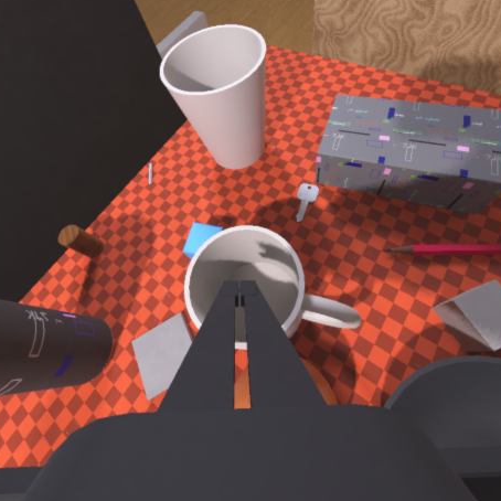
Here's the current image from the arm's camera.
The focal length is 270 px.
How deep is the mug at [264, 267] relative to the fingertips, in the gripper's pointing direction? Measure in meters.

0.069

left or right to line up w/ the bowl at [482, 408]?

right

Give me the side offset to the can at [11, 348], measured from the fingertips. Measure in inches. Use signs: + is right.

-5.0

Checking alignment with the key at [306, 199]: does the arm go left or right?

right

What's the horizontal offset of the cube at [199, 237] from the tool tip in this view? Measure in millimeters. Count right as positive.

-35

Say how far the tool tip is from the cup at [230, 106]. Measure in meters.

0.139

